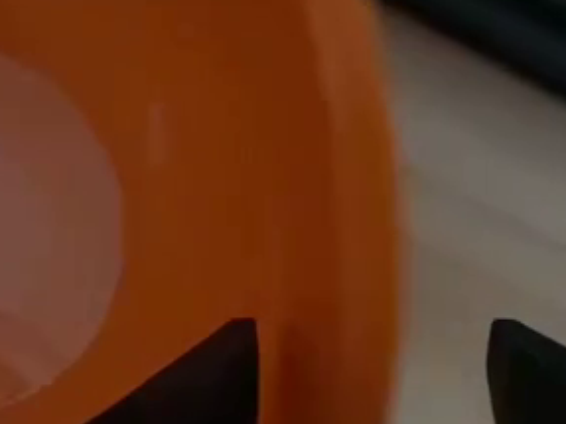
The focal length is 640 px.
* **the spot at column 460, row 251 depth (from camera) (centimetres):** 15
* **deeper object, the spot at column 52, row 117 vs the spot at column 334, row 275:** spot at column 52, row 117
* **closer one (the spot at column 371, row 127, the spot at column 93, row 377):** spot at column 371, row 127
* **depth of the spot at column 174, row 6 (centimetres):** 13
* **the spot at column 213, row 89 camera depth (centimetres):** 14
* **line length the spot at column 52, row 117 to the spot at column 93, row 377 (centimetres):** 6
